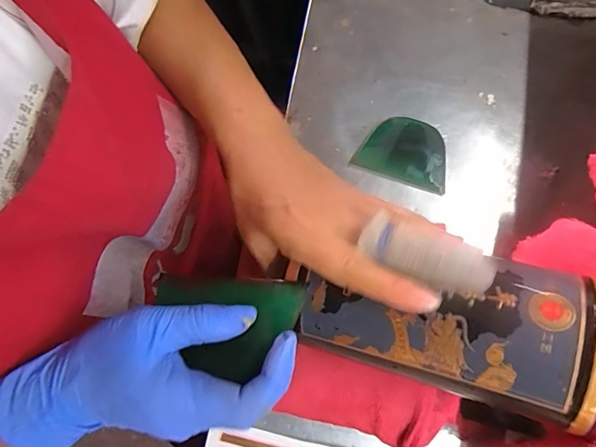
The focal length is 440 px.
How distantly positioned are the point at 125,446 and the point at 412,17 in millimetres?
1033

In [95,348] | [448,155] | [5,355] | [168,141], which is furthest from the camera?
[448,155]

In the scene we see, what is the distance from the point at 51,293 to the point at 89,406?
7.1 centimetres

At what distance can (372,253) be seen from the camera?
0.233 meters

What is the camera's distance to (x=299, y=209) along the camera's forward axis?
24.8 centimetres

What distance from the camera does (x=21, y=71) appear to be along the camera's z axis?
21.7 cm

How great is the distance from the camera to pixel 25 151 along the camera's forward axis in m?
0.231

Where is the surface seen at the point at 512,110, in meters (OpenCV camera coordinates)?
(0.194, -0.102, 0.398)

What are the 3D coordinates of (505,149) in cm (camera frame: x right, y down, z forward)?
(18.3, -6.5, 38.8)

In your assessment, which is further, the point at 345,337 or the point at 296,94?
the point at 296,94

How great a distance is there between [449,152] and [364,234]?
0.197 m

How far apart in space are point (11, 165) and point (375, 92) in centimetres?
29.6

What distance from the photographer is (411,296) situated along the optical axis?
219 millimetres

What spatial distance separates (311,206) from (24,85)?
0.158 metres

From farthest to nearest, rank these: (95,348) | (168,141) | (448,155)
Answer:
(448,155) → (168,141) → (95,348)

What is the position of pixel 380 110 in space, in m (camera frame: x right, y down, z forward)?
(0.074, -0.102, 0.399)

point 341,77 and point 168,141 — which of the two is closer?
point 168,141

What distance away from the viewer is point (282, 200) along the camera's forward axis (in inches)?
9.99

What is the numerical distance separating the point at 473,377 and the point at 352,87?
27.6 centimetres

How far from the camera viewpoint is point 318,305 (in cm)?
24.9

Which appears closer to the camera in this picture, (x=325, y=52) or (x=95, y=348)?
(x=95, y=348)

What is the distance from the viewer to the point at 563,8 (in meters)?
0.419

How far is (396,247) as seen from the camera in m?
0.229
